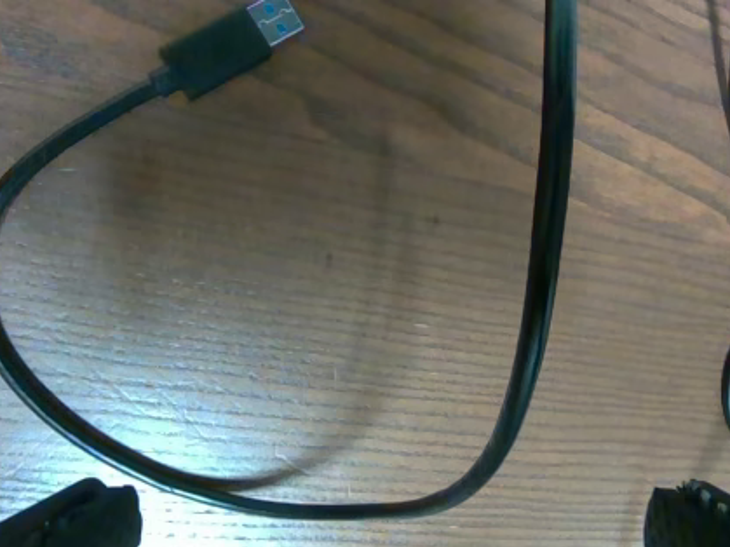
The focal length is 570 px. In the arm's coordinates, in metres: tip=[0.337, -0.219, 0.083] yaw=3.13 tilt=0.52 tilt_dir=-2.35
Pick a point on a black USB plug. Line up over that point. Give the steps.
Black USB plug: at (227, 46)
Where the gripper would land: (287, 395)
Gap right in the picture ~ -0.017 m
Gap up in the picture ~ 0.103 m
Picture right, in the arm's axes = (cos(yaw), sin(yaw)) = (cos(3.13), sin(3.13)) = (-1.000, 0.012)
Picture up, in the arm's axes = (-sin(yaw), cos(yaw)) = (-0.012, -1.000)
Move = gap right * picture right + gap up * picture up = -0.017 * (-1.000, 0.012) + 0.103 * (-0.012, -1.000) = (0.016, -0.103) m
Target = tip + move = (0.337, -0.219) + (0.016, -0.103) = (0.353, -0.322) m
Length of the move = sqrt(0.016**2 + (-0.103)**2) = 0.104 m
Lined up before moving (within 0.02 m)? 0.104 >= 0.02, so no
